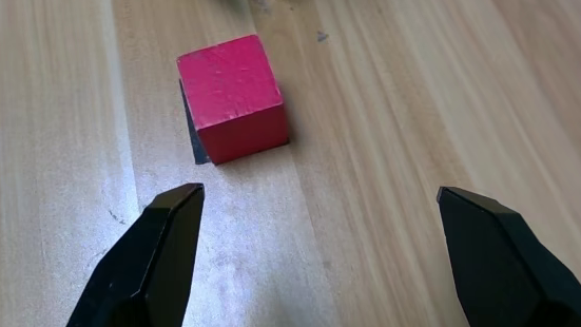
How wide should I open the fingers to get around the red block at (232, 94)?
Edge to edge, the red block at (232, 94) spans 4.0 centimetres.

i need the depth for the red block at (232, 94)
Looking through the camera, the red block at (232, 94) is about 17.8 centimetres away.

